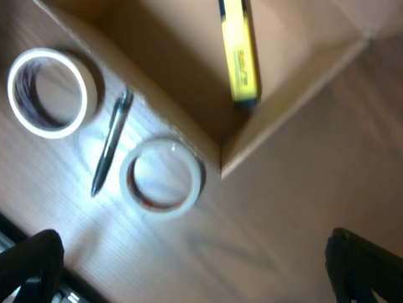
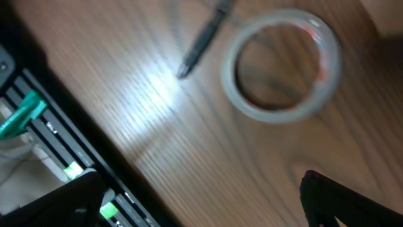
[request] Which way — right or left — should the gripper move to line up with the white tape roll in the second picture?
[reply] Right.
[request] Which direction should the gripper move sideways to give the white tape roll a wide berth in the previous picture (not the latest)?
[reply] Right.
